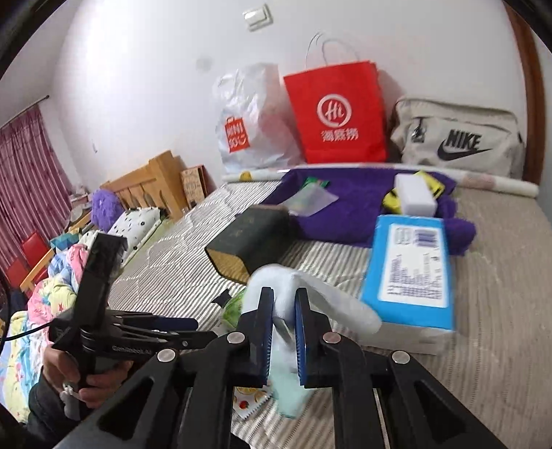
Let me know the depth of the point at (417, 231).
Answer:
Roughly 0.224 metres from the viewpoint.
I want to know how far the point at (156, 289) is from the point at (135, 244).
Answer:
Best guess: 0.947 metres.
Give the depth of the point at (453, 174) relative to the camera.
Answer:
It's 0.357 metres away.
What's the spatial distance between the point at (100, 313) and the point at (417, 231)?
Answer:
Straight line: 0.335 metres.
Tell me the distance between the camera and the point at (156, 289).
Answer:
Approximately 0.370 metres.
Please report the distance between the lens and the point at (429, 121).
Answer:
It's 0.381 metres away.
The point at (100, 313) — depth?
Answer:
0.137 metres or so.
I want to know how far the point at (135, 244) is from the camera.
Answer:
Looks like 1.114 metres.
